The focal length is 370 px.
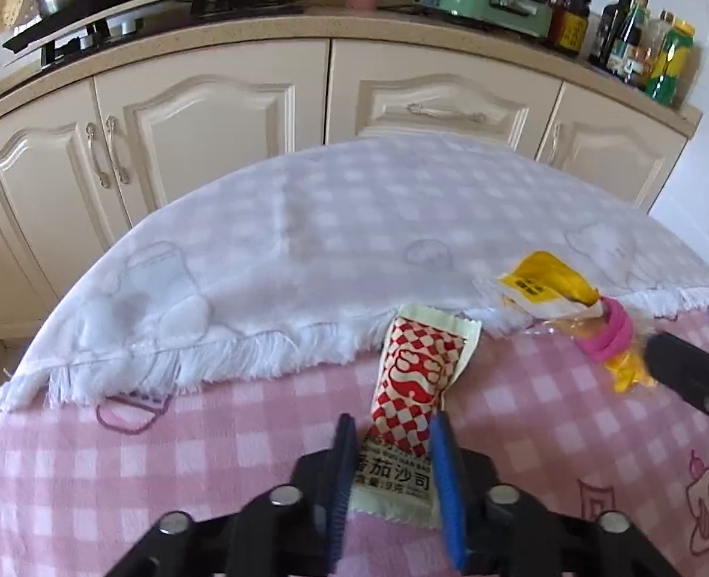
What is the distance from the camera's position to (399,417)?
12.1 cm

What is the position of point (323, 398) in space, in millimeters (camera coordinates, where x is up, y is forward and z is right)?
(-39, 130, -12)

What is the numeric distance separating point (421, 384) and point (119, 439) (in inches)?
4.63

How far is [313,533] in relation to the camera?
6.5cm

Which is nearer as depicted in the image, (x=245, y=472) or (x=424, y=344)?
(x=245, y=472)

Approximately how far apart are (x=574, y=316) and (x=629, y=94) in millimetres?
720

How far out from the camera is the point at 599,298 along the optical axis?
0.125 m

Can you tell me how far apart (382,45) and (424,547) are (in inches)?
23.52

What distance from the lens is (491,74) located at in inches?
20.19

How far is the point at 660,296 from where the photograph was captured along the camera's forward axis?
0.602 feet

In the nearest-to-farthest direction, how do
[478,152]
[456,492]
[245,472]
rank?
[456,492] < [245,472] < [478,152]

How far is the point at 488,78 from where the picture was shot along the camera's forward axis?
51.9 centimetres

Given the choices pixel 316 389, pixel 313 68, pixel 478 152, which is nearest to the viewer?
pixel 316 389

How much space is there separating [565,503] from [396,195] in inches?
7.53

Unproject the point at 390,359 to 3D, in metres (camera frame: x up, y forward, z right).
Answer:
(-0.026, 0.135, 0.013)

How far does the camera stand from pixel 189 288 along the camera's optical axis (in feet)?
0.533

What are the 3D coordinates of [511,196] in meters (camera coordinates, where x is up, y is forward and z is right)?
(0.068, 0.242, 0.109)

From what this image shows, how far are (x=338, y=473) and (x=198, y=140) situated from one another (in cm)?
62.4

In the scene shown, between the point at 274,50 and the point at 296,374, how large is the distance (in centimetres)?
52.7

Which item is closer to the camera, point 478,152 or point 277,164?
point 277,164

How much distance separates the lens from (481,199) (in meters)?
0.234

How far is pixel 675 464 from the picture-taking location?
107mm

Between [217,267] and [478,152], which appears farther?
[478,152]
